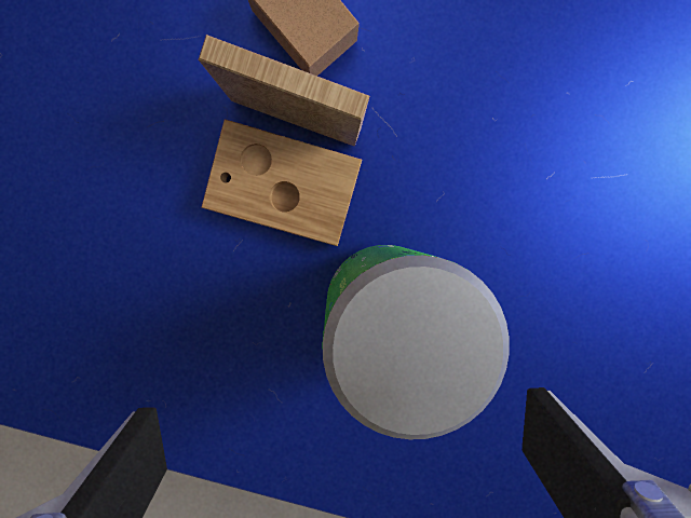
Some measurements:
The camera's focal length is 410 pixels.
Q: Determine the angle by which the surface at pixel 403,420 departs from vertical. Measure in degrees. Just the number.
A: 90
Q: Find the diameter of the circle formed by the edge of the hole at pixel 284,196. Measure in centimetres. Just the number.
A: 1.8
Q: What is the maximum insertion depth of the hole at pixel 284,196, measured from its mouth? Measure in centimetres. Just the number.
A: 0.9
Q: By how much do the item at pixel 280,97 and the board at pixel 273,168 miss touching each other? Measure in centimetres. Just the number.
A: 0.9
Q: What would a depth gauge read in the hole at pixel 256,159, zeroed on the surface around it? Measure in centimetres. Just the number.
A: 0.4
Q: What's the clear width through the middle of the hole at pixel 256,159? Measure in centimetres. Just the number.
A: 1.9
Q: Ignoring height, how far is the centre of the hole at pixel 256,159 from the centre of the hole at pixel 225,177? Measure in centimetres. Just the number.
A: 2.1
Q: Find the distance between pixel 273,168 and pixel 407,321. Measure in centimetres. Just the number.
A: 13.5
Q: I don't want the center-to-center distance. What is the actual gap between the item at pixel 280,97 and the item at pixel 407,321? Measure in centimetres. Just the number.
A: 6.4
